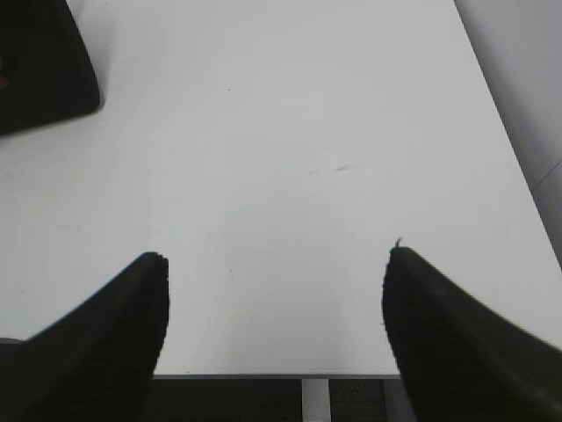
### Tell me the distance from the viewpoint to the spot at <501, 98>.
The spot at <501, 98> sits about 50.1 centimetres away.

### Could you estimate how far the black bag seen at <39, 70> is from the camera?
Approximately 35.9 centimetres.

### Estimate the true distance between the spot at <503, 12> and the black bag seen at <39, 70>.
49.9 centimetres or so.

